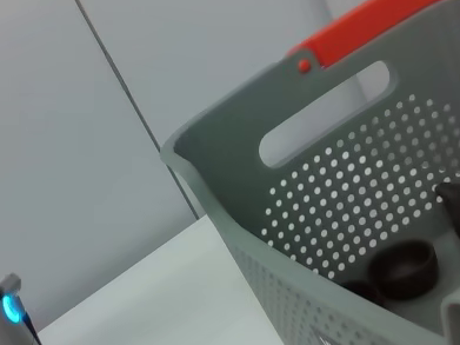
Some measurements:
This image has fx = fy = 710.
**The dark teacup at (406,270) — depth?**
approximately 51.0 cm

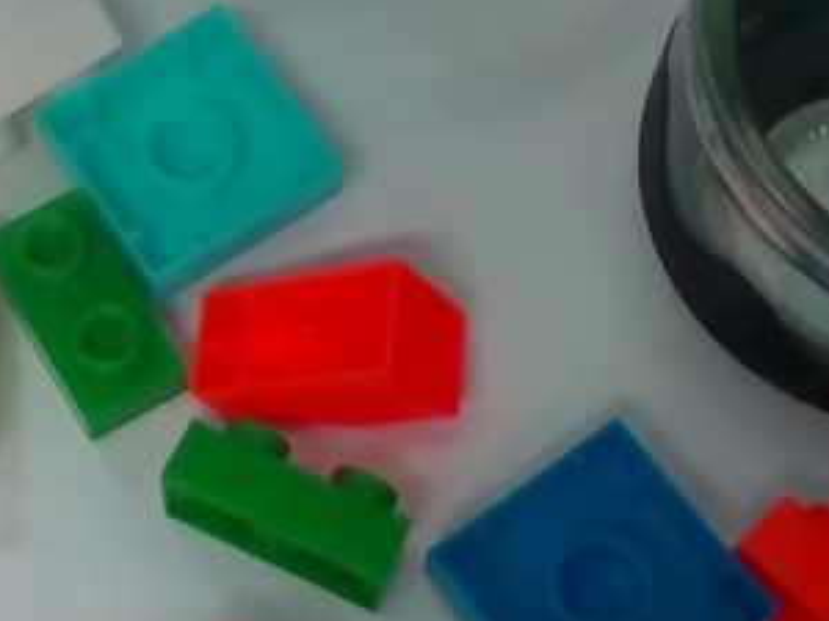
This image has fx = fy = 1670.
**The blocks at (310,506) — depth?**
approximately 21.2 cm

